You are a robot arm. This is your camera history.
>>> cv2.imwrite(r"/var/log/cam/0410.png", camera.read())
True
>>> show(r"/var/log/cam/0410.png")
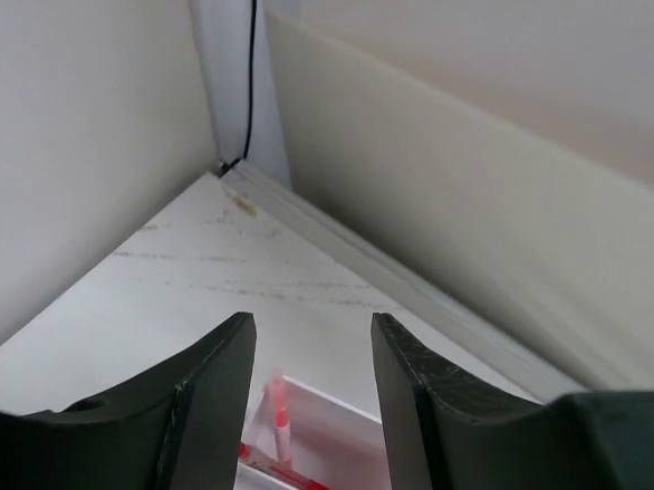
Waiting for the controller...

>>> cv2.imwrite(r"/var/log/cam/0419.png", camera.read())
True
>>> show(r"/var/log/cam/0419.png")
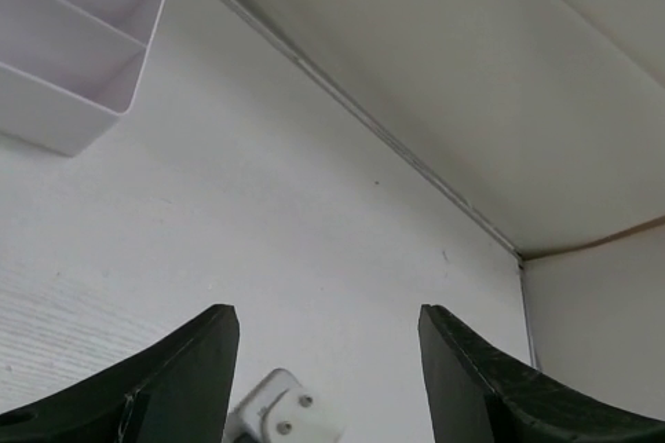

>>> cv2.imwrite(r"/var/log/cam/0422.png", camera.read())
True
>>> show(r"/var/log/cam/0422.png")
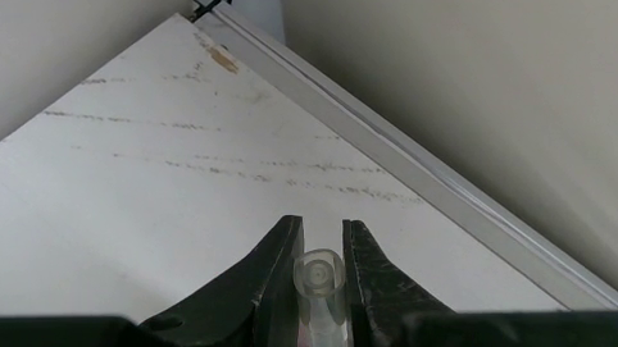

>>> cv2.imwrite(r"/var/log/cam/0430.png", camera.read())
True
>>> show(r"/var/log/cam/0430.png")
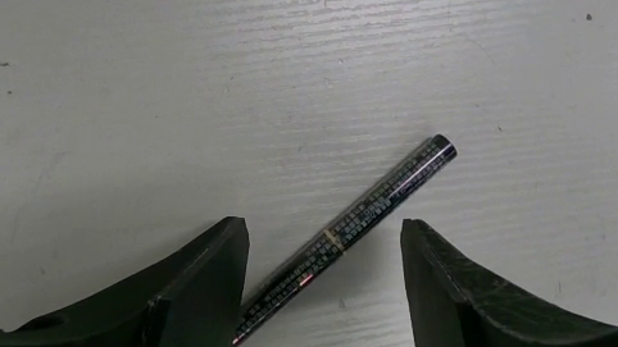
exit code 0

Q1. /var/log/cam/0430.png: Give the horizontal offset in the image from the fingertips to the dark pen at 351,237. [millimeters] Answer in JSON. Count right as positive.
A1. {"right_mm": 9}

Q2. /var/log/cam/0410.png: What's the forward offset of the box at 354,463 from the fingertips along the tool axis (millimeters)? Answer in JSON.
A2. {"value_mm": 8}

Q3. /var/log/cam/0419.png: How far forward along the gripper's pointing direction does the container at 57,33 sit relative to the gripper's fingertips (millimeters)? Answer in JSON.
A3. {"value_mm": 252}

